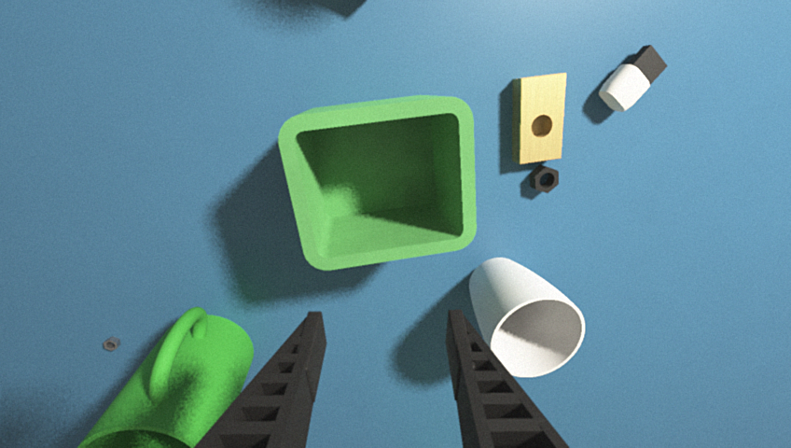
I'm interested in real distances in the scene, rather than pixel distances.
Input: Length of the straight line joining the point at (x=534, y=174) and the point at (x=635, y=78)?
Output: around 9 cm
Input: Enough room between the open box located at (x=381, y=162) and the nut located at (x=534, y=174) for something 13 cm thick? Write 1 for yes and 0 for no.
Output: 0
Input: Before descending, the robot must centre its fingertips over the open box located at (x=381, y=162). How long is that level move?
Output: around 3 cm
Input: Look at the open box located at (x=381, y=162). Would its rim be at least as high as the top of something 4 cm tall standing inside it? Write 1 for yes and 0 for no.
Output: 1
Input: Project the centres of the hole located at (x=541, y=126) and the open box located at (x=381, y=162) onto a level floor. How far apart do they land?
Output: around 12 cm
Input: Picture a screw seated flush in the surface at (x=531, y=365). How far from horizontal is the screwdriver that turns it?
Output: around 1°
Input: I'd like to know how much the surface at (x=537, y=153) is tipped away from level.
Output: around 0°
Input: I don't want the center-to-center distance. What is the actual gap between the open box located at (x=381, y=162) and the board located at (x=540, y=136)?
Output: around 6 cm
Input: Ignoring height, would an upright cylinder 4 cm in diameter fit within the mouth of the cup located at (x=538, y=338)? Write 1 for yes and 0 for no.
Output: 1
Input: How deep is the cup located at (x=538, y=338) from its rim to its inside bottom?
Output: around 7 cm
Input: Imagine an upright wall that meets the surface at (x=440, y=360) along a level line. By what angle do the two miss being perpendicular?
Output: around 0°
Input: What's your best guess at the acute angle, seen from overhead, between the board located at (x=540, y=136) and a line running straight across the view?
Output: around 84°
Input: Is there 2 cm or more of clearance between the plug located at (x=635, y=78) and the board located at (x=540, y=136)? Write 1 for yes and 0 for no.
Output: 1
